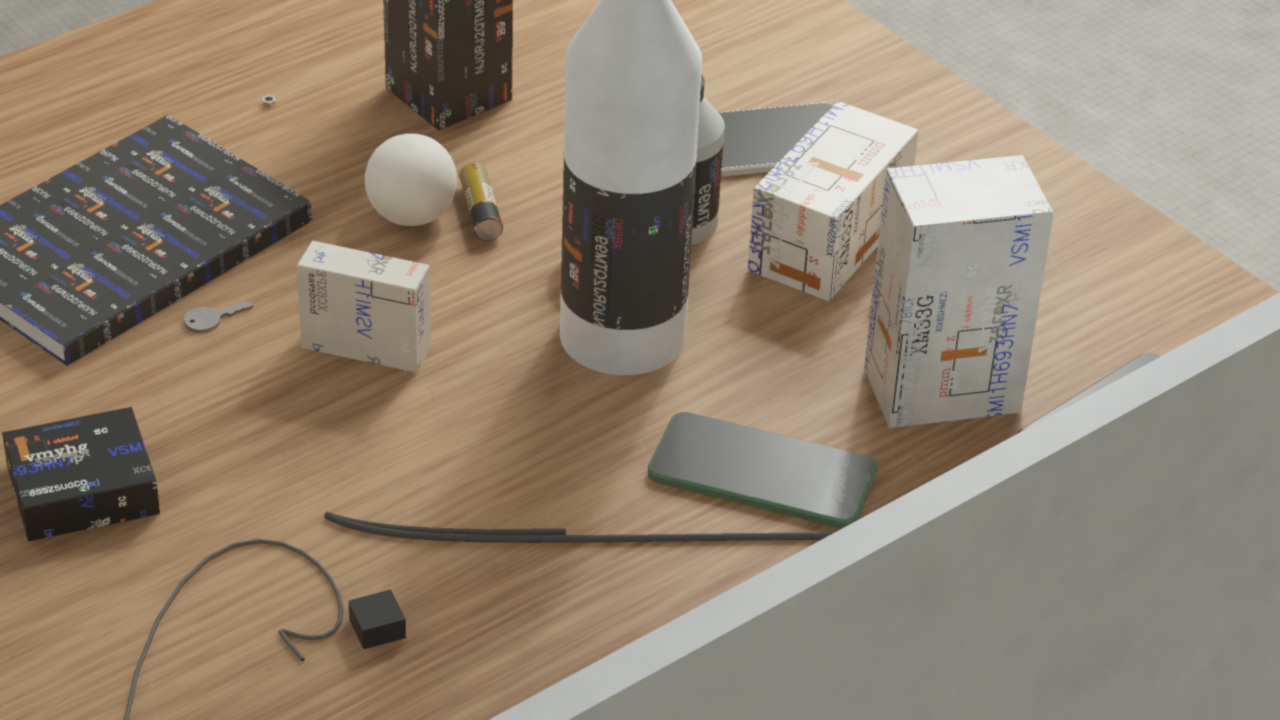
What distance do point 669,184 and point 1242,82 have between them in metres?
2.184

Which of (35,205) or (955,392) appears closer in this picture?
(955,392)

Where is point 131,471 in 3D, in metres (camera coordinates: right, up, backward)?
(-0.325, -0.071, -1.794)

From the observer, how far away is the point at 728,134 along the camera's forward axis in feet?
7.020

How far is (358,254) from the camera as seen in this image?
6.247 ft

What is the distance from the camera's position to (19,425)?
6.131ft

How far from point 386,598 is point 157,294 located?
13.57 inches

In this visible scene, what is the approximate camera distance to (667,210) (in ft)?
6.069

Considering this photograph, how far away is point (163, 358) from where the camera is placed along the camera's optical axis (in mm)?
1927

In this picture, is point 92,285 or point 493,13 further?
point 493,13

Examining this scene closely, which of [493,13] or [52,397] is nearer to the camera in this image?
[52,397]

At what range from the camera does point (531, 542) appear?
1.798m

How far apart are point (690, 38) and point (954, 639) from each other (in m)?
0.559

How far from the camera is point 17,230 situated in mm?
2001

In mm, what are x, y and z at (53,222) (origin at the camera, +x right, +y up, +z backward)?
(-420, 98, -2010)

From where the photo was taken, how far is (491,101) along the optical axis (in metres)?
2.163

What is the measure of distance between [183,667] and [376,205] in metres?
0.446
